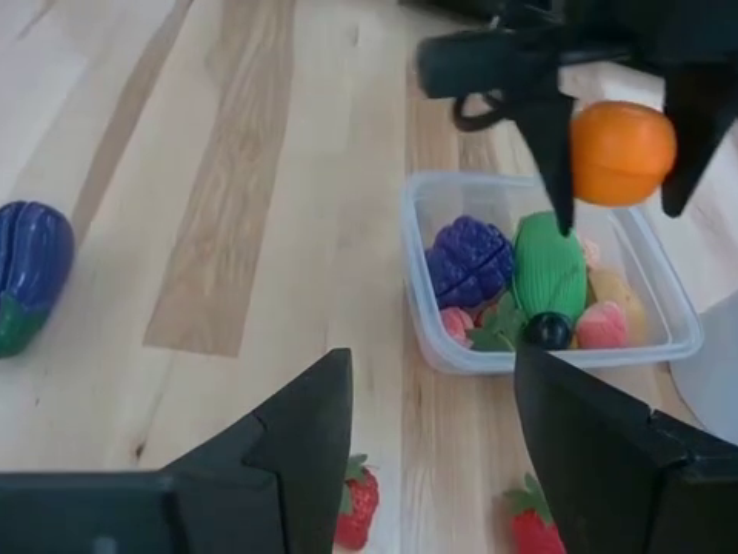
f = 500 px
the depth at the surface at x=100, y=40?
A) 1658 mm
B) 763 mm
C) 351 mm
=> C
Is the surface at x=505, y=420 nearer to the point the photo was taken from than the eggplant @ x=20, y=274?
A) Yes
B) No
=> B
How far from the eggplant @ x=20, y=274 is the surface at x=68, y=257?
A) 216 mm
B) 104 mm
C) 24 mm
D) 50 mm
=> C
Let me check the distance from the surface at x=100, y=40 to the surface at x=505, y=420.
A) 218 mm
B) 365 mm
=> B
The surface at x=708, y=234 or the surface at x=34, y=388: which one is nearer the camera?
A) the surface at x=34, y=388
B) the surface at x=708, y=234
=> A
Tell me which of the surface at x=68, y=257 and the surface at x=452, y=56 sits nearer to the lens.
A) the surface at x=452, y=56
B) the surface at x=68, y=257
=> A
Distance from camera to the surface at x=28, y=130: does it exceed 100 mm?
A) Yes
B) No
=> A
In three-dimensional space, how far apart are the surface at x=708, y=234 and the surface at x=28, y=130?
A) 288 mm
B) 512 mm
=> B
